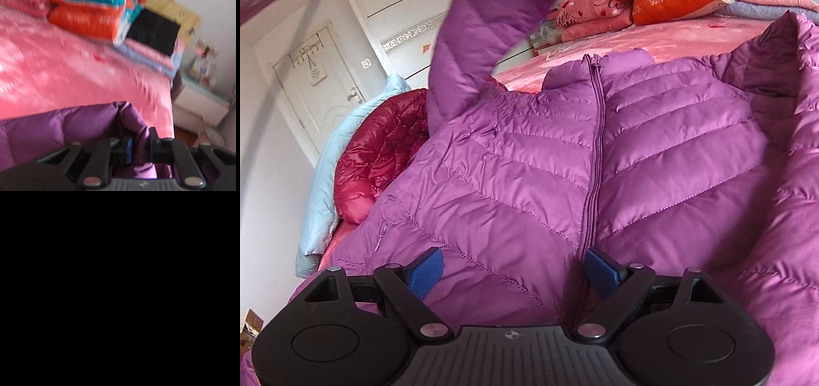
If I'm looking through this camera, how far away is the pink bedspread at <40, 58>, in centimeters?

69.4 centimeters

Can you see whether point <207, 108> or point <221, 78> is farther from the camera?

Point <221, 78>

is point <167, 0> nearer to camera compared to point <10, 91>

No

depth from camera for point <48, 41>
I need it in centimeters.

85.9 centimeters

